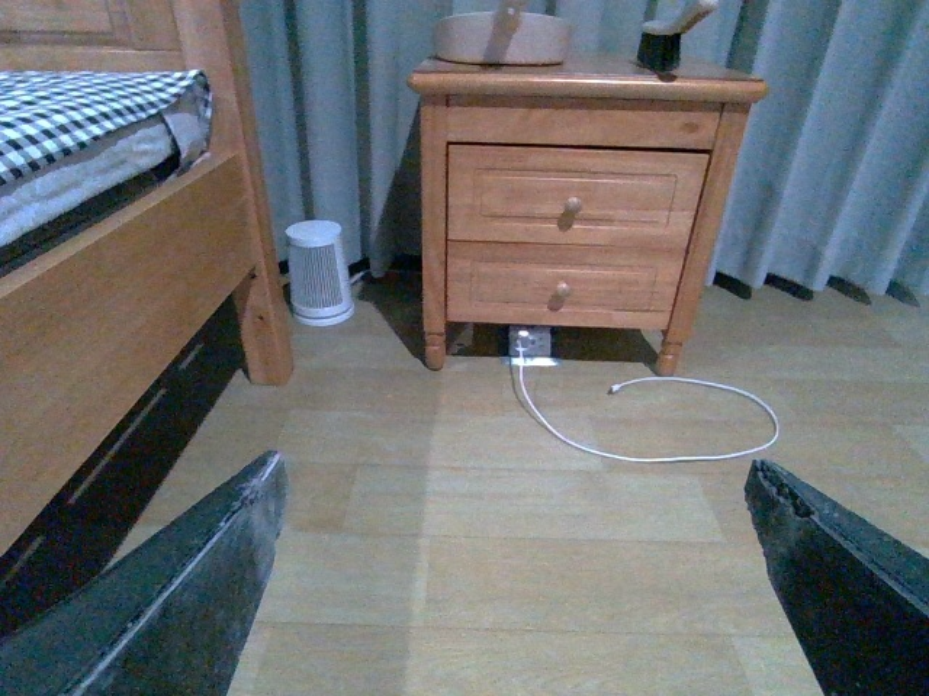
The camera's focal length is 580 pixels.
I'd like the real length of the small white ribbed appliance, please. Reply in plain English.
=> I'd guess 20.8 centimetres.
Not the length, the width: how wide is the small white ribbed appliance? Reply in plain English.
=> 11.3 centimetres wide.
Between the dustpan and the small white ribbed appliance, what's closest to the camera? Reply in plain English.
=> The dustpan is nearer.
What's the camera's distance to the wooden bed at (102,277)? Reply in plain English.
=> It's about 50.8 centimetres away.
